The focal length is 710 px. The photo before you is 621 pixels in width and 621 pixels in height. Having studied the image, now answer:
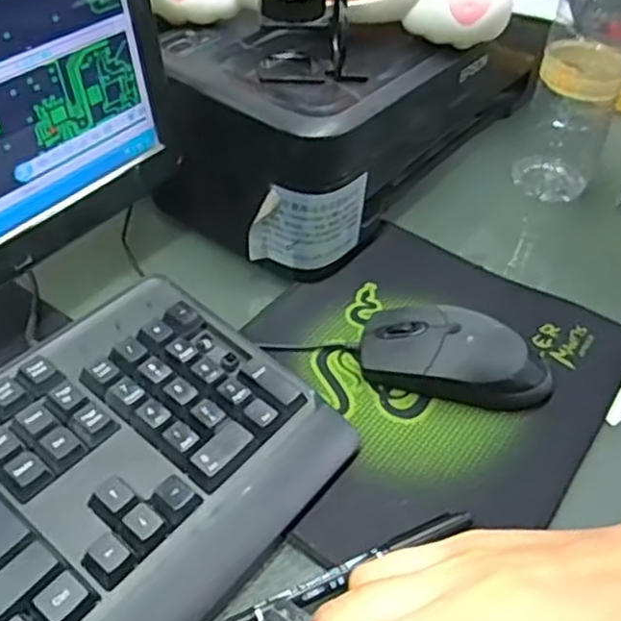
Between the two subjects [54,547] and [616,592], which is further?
[54,547]

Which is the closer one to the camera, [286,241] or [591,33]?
[286,241]

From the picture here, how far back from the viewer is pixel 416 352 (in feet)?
1.357

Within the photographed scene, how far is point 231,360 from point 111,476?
0.303 feet

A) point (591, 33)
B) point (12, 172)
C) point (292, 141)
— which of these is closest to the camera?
point (12, 172)

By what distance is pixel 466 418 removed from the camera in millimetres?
413

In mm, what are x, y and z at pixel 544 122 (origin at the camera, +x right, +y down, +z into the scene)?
(182, -146, 546)

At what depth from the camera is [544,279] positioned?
669 mm

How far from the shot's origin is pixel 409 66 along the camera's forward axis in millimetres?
479

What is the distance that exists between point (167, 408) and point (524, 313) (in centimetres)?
26.3

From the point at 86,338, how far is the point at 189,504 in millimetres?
113

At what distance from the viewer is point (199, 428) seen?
1.181 feet

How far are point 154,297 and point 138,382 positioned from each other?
6.2 cm

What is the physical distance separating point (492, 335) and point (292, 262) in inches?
5.55

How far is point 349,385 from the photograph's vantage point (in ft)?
1.403

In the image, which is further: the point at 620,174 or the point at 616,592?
the point at 620,174

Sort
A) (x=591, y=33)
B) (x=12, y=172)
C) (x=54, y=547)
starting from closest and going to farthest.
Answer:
(x=54, y=547) < (x=12, y=172) < (x=591, y=33)

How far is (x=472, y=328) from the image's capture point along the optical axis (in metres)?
0.417

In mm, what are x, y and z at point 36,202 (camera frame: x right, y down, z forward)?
(-147, -58, 382)

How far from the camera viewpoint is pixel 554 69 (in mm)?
515

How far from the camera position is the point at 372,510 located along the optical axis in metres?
0.370

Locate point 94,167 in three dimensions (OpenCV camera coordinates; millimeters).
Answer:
(-124, -82, 408)

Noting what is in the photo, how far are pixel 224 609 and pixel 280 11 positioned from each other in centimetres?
31.9
